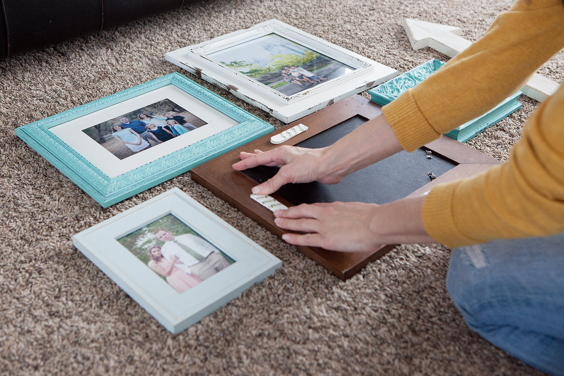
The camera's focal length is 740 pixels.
[INFO] longest side of the photograph of family on path @ x=281, y=63 (m): 0.3
[INFO] larger_object the family photograph @ x=143, y=128 or the teal ornate picture frame @ x=150, y=161: teal ornate picture frame
[INFO] the photograph of family on path @ x=281, y=63 / the family photograph @ x=143, y=128 distance (m): 0.3
[INFO] nearer item, the family photograph @ x=143, y=128 vs the photograph of family on path @ x=281, y=63: family photograph
